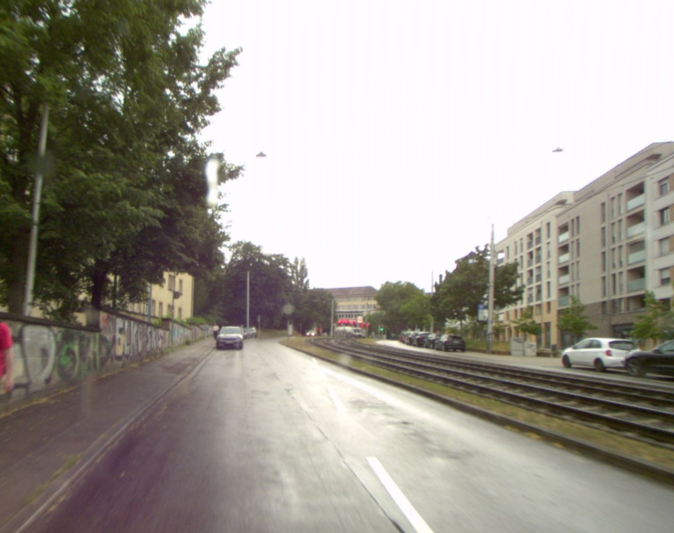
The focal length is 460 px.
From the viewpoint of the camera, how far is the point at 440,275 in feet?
194

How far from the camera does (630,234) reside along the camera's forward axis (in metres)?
58.3

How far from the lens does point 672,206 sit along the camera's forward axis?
171 feet

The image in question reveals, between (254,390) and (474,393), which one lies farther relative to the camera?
(474,393)

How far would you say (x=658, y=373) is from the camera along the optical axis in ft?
65.8

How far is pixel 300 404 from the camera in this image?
9618 millimetres

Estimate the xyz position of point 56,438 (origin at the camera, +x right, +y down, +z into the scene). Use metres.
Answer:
(-3.78, 2.27, 5.36)

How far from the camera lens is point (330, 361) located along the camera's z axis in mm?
21541

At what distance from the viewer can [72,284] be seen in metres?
14.2

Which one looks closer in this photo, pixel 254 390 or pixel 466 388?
pixel 254 390

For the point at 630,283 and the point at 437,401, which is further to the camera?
the point at 630,283

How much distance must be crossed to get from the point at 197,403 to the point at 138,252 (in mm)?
6733

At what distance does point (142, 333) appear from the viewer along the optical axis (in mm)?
15660

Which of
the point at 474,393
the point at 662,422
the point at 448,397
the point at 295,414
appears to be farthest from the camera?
the point at 474,393

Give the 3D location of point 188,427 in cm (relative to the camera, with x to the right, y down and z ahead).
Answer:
(-245, 261, 700)

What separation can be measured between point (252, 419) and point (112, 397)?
128 inches

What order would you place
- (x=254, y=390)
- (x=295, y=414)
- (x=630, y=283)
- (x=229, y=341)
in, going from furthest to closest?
(x=630, y=283) > (x=229, y=341) > (x=254, y=390) > (x=295, y=414)

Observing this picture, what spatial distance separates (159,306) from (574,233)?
178 feet

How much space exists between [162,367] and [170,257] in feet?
13.0

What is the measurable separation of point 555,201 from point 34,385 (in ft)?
267

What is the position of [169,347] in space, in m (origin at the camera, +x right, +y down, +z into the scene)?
(-8.62, 4.02, 22.01)

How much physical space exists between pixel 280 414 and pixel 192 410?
175cm

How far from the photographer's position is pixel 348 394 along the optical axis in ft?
36.8
